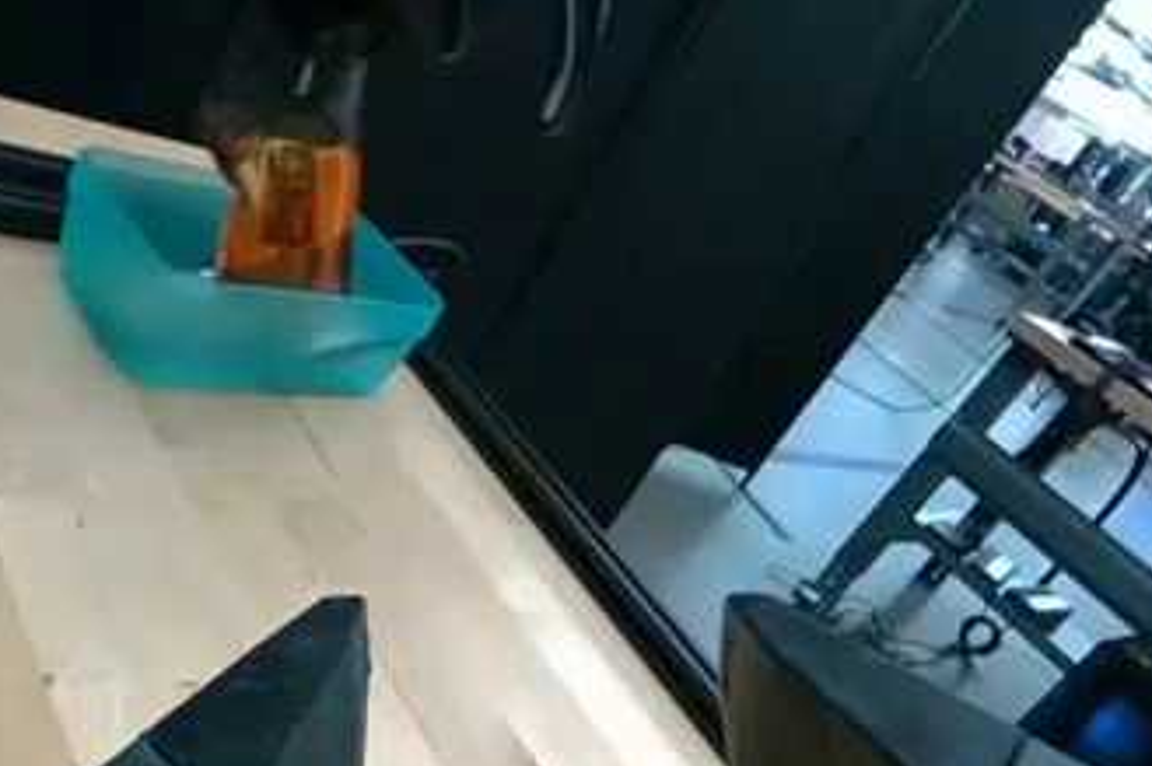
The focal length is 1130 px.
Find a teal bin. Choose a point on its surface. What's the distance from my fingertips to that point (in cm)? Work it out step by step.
Where the fingertips would meet: pixel (542, 628), depth: about 10.9 cm
Teal bin: pixel (194, 330), depth: about 54.5 cm
Ahead = object depth - fingertip depth = 54.5 - 10.9 = 43.6 cm
Right of the fingertips: about -12.5 cm
Down from the fingertips: about -6.9 cm
Straight-line distance = sqrt(ahead^2 + right^2 + down^2) = sqrt(43.6^2 + (-12.5)^2 + (-6.9)^2) = 45.9 cm
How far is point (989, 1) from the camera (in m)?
2.405
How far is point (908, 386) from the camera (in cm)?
442.2
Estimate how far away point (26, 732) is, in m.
0.355
